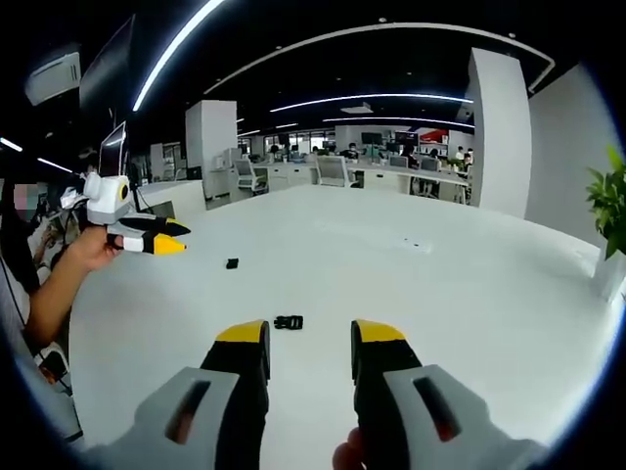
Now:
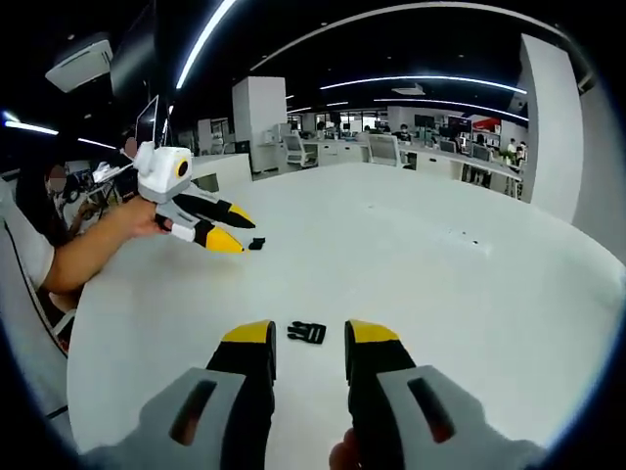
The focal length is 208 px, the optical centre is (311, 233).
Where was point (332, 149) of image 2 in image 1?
[281, 172]
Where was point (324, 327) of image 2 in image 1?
[301, 317]
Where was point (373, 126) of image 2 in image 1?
[321, 147]
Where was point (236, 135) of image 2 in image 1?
[188, 161]
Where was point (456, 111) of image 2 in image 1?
[403, 125]
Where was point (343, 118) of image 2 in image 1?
[292, 140]
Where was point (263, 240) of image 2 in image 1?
[237, 260]
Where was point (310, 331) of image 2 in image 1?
[291, 321]
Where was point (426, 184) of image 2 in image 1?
[377, 201]
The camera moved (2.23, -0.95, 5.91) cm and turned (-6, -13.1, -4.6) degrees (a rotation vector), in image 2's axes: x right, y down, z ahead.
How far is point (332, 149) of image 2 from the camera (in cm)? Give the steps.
Match in image 1: (281, 172)
Lens distortion: small
With the camera's turn undone = (281, 172) rotated by (6, 13.1, 4.6) degrees = (335, 147)
Parallax in x = 335 - 332 = 3 px, too small to triangulate
Depth by eye ~ 271.2 cm
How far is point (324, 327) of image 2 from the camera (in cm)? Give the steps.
Match in image 1: (301, 317)
Lens distortion: too large to triangulate
Depth by eye ~ 16.7 cm
